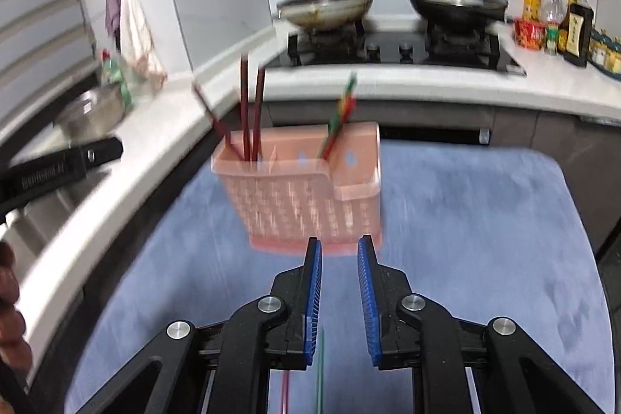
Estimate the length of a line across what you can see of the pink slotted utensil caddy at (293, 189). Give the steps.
Real span ~ 17.9 cm
Opposite edges: (226, 192), (380, 187)
Apparent span = sqrt((380 - 226)**2 + (192 - 187)**2) = 154 px
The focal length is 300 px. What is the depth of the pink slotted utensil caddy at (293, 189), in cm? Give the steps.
Depth = focal length * real span / apparent span = 300 * 17.9 / 154 = 34.9 cm
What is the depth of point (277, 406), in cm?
23.4
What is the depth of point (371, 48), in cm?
76.4
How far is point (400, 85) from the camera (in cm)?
65.7
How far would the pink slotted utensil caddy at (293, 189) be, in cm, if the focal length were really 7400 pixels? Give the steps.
Depth = focal length * real span / apparent span = 7400 * 17.9 / 154 = 860.1 cm
